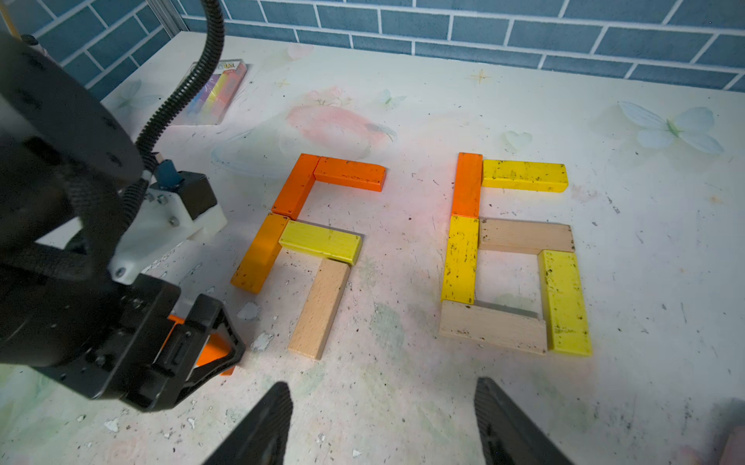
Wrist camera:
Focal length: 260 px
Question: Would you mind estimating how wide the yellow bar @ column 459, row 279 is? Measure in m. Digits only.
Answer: 0.030

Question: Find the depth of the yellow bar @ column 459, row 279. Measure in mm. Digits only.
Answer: 256

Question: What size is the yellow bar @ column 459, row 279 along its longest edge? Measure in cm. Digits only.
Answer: 8.8

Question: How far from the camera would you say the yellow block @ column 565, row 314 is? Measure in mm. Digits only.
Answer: 233

